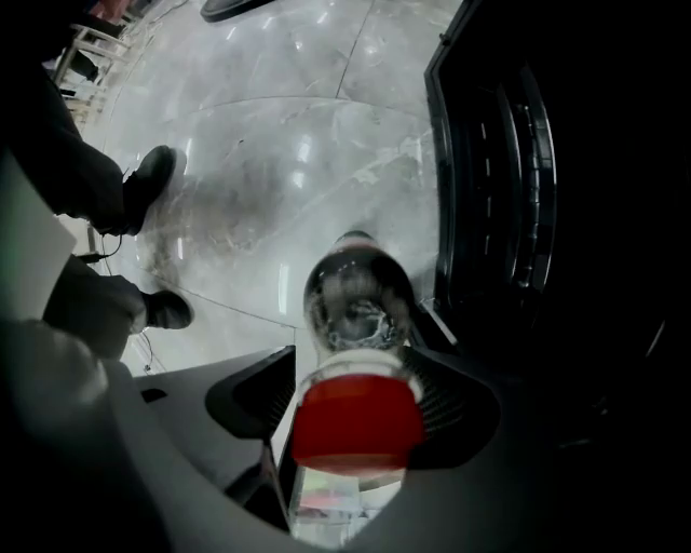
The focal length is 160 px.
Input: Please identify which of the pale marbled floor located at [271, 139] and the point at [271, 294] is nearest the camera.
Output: the pale marbled floor located at [271, 139]
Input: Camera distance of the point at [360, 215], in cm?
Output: 24.0 cm
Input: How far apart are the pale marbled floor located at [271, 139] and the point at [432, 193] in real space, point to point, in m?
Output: 0.271 m
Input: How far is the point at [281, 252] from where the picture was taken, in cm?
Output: 26.2 cm
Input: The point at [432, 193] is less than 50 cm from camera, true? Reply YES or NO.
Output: YES
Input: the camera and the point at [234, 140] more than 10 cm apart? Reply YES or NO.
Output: YES
